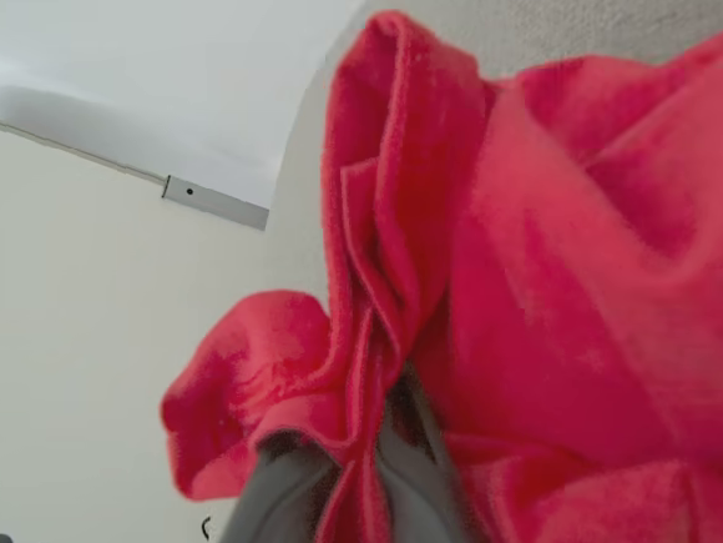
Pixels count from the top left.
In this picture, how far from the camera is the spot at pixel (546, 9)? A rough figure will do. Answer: The depth is 21cm.
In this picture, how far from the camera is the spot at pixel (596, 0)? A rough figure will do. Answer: The depth is 18cm.
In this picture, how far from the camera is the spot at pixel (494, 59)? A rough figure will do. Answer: The depth is 23cm.
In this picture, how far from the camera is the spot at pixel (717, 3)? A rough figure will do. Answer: The depth is 14cm.
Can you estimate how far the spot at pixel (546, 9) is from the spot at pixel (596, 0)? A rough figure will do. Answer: I get 3cm.
